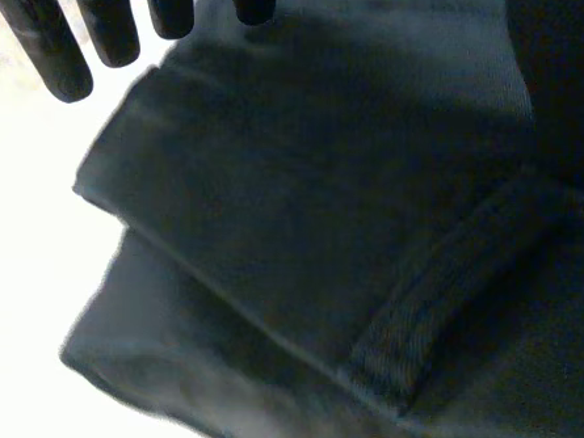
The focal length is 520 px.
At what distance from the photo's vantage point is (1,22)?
1.696 ft

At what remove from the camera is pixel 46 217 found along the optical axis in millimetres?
303

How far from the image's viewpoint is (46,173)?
1.166ft

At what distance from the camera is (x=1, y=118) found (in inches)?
21.33

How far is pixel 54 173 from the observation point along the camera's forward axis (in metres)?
0.347

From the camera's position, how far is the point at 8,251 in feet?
0.984

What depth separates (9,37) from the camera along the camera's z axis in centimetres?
52.4

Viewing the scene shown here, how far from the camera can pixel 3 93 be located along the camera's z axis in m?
0.537

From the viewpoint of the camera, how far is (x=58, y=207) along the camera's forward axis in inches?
11.90
